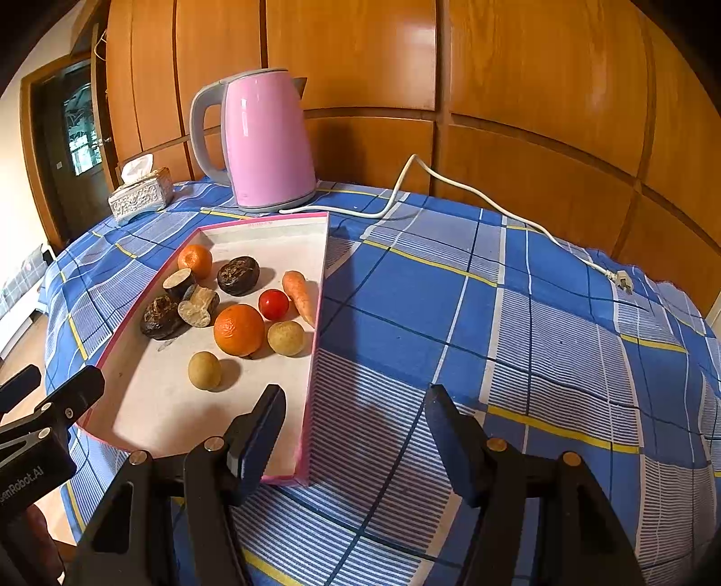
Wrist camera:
What's the camera's distance to the point at column 389, row 511? I need it in centimetres. Roughly is fine. Format: JSON
Answer:
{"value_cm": 12}
Looking at this photo, what's the depth of the point at column 194, row 138? I need it in centimetres. Roughly is fine. Format: JSON
Answer:
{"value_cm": 32}
Depth order question: does the point at column 399, row 500 come after the point at column 294, row 367 going away from the camera? Format: JSON
Answer:
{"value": false}
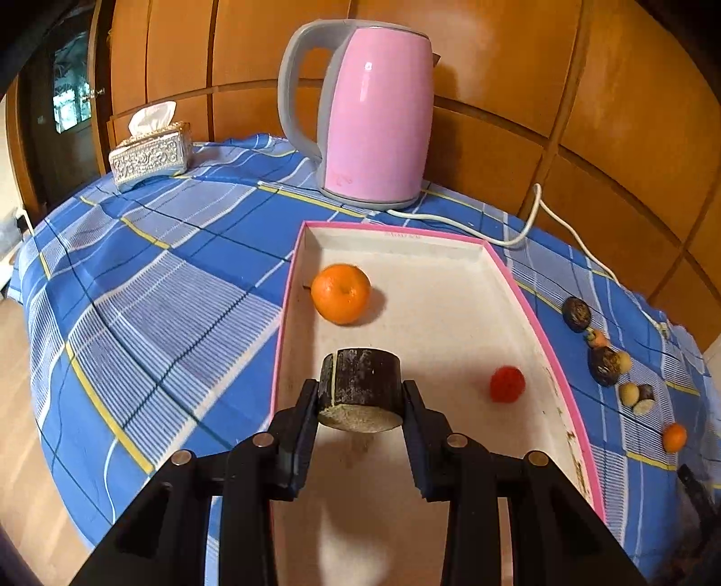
What's the camera's distance to the point at column 476, row 276? I need it in centimetres. Roughly is fine. Format: JSON
Answer:
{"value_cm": 26}
Looking at this photo, what's the depth of the point at column 152, row 148? I need it in centimetres. Roughly is fine. Format: JSON
Answer:
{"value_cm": 34}
Depth order question: does the point at column 466, row 420 come after the point at column 546, row 283 going away from the camera? Format: JSON
Answer:
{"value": false}
